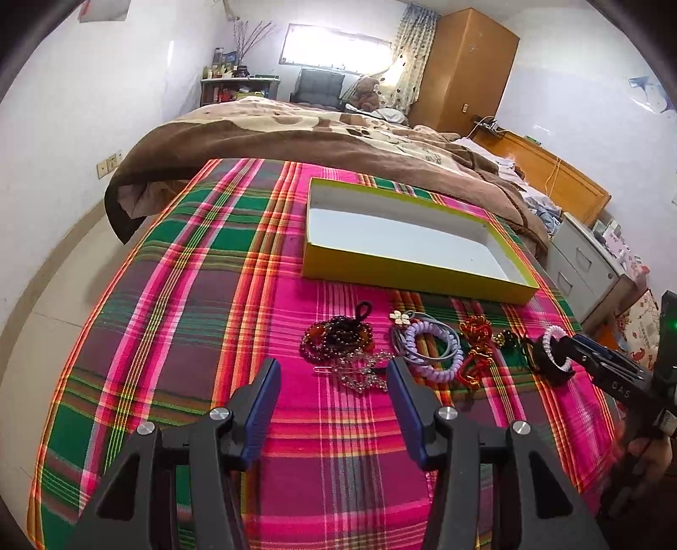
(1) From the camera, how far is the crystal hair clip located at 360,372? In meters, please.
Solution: approx. 0.164m
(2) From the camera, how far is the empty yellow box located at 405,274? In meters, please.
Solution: approx. 0.218m
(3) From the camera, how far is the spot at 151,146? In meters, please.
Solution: approx. 0.527m
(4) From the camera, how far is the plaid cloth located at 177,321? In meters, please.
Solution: approx. 0.159m
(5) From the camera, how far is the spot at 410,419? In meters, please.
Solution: approx. 0.081m
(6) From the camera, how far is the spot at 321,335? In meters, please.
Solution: approx. 0.175m
